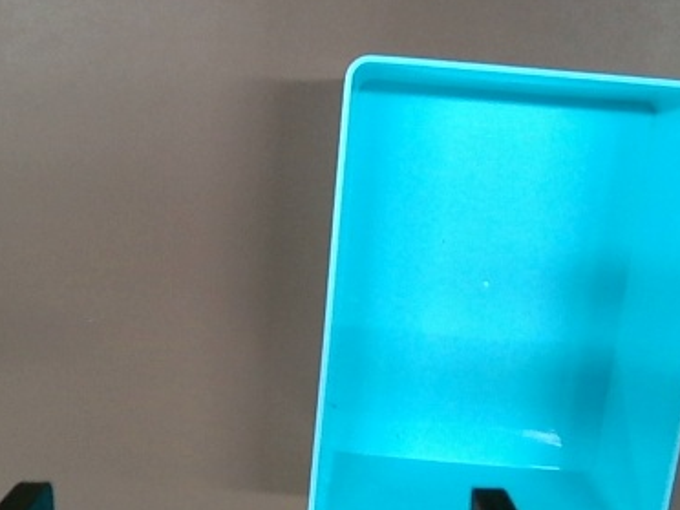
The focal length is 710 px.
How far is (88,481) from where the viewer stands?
587mm

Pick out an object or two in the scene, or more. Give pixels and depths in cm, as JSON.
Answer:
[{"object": "bin", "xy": [540, 77], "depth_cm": 43.3}]

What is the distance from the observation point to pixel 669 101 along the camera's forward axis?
1.616 ft

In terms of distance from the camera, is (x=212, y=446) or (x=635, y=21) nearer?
(x=635, y=21)

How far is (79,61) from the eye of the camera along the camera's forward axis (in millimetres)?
511

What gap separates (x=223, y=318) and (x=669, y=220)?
33.5cm

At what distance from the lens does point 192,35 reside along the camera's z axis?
0.507 meters

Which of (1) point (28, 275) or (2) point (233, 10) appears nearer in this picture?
(2) point (233, 10)

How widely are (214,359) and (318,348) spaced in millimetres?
84

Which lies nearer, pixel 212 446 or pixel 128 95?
pixel 128 95

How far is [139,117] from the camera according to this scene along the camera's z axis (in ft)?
1.707

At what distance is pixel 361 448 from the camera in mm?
580

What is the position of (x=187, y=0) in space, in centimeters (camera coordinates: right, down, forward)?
(-11.0, -18.3, 50.2)

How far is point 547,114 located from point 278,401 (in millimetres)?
303

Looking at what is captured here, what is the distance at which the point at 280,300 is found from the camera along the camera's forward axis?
0.552m

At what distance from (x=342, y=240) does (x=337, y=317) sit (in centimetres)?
6.1

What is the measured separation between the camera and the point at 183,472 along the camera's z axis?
0.585 meters

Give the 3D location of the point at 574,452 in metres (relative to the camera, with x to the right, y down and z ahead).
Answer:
(0.189, 0.160, 0.580)
